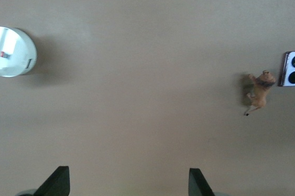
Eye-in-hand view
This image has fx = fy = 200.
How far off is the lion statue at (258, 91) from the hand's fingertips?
435 mm
